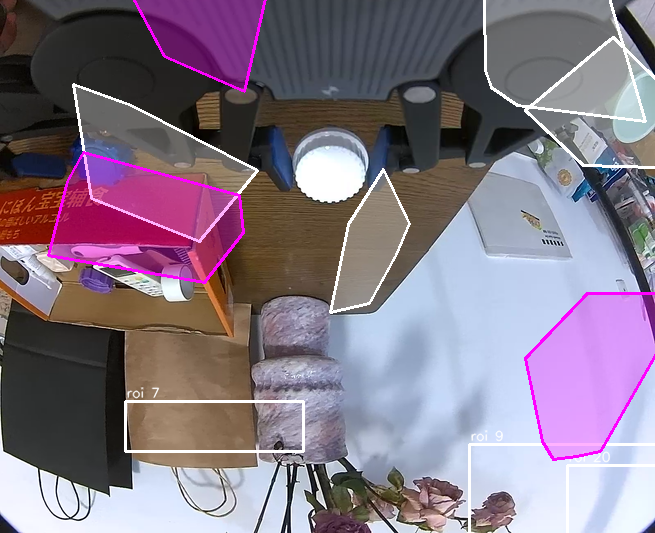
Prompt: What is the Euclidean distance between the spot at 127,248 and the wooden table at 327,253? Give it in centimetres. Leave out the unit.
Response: 22.2

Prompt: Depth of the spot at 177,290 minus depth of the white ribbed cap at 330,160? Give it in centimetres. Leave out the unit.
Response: 18.1

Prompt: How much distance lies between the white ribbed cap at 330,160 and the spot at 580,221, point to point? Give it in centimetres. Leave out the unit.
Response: 132.9

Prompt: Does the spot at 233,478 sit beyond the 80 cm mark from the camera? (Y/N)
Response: N

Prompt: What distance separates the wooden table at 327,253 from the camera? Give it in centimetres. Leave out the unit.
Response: 35.3

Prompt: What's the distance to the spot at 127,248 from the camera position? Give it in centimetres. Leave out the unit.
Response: 26.3

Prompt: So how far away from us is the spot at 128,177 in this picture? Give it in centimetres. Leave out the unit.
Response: 21.0

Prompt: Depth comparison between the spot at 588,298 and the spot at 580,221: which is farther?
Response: spot at 580,221

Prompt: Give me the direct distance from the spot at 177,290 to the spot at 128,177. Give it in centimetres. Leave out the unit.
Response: 15.0

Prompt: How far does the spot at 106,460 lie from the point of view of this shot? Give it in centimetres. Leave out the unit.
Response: 27.3

